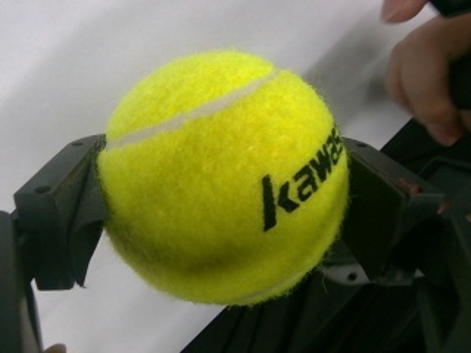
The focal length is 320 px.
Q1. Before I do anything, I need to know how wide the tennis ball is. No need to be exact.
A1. I'd estimate 7 cm.

